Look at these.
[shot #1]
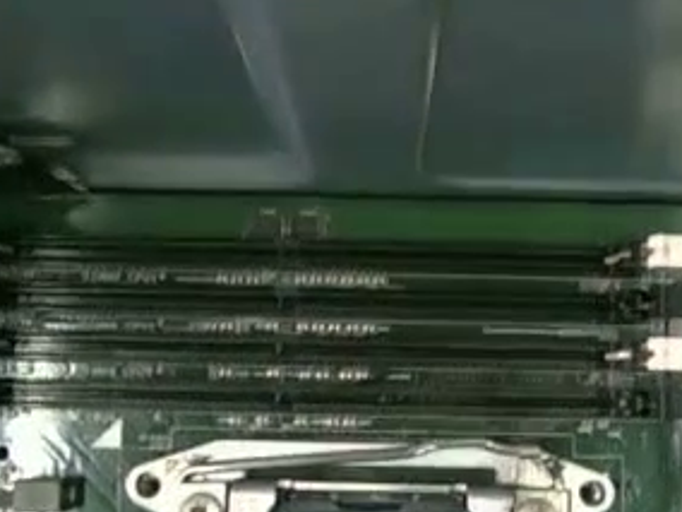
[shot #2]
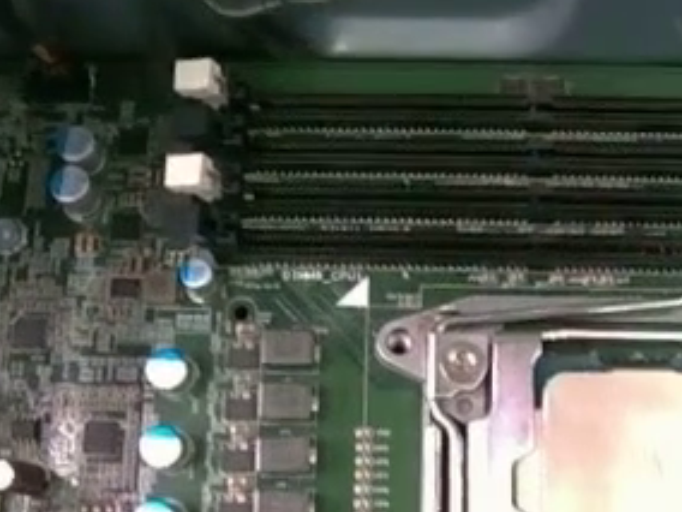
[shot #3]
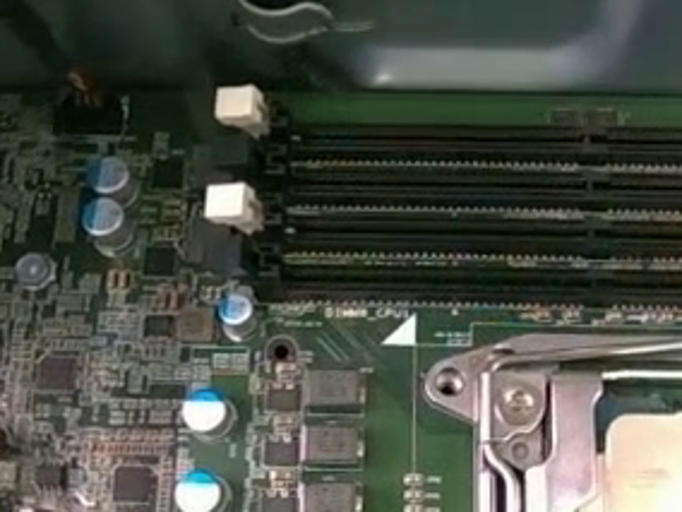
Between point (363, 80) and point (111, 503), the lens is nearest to point (111, 503).
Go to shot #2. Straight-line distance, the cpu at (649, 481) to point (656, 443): 0.7cm.
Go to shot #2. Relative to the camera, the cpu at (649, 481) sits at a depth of 17.2cm.
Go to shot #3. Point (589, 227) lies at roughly 18.5cm from the camera.
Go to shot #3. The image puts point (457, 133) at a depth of 19.5cm.
